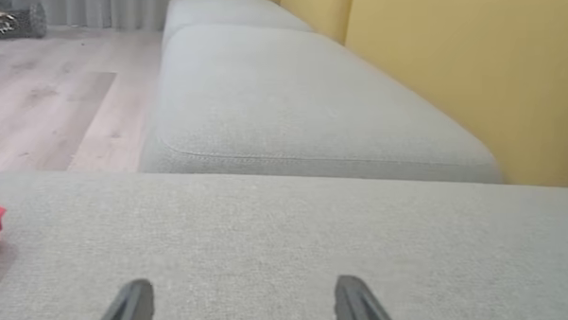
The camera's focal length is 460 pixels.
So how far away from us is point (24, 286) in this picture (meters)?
0.28 m
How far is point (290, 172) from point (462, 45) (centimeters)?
52 cm
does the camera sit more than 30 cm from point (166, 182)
yes
